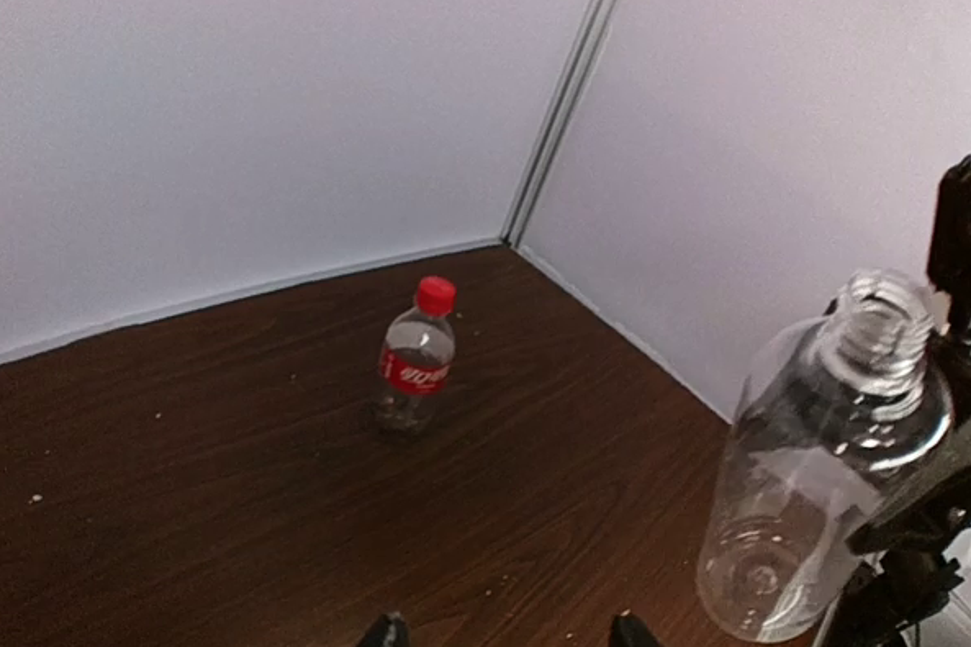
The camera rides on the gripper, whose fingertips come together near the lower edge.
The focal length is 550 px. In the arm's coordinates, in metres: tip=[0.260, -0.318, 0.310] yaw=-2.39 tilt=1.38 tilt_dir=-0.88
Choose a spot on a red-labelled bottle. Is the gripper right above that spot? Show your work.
Red-labelled bottle: at (415, 361)
Where the gripper would land: below the image
Offset right in the image ≈ -0.022 m
Offset up in the image ≈ 0.322 m
Image right, in the arm's axes = (cos(yaw), sin(yaw)) = (cos(-2.39), sin(-2.39)) = (-0.731, -0.683)
Image up, in the arm's axes = (-sin(yaw), cos(yaw)) = (0.683, -0.731)
Move = offset right × image right + offset up × image up = -0.022 × (-0.731, -0.683) + 0.322 × (0.683, -0.731) = (0.236, -0.220) m
New position = tip + move = (0.260, -0.318) + (0.236, -0.220) = (0.496, -0.538) m
Distance to move = √(0.236² + (-0.220)²) = 0.323 m
Lined up (within 0.02 m)? 0.323 ≥ 0.02, so no
